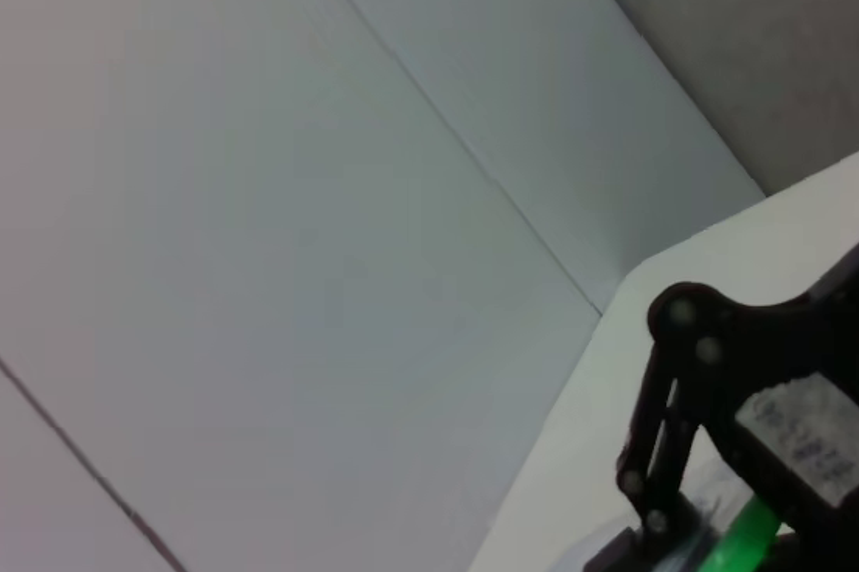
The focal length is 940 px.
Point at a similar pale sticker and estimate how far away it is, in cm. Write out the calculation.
Pixel: (805, 434)
Opposite edges: (788, 467), (849, 398)
Span in pixels = √((849 − 788)² + (467 − 398)²) = 92 px
Real span ≈ 1.7 cm
Depth = focal length × real span / span in pixels = 940 × 1.7 / 92 = 17.4 cm
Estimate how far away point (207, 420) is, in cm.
48.5
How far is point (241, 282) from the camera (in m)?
0.53
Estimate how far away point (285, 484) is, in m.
0.50
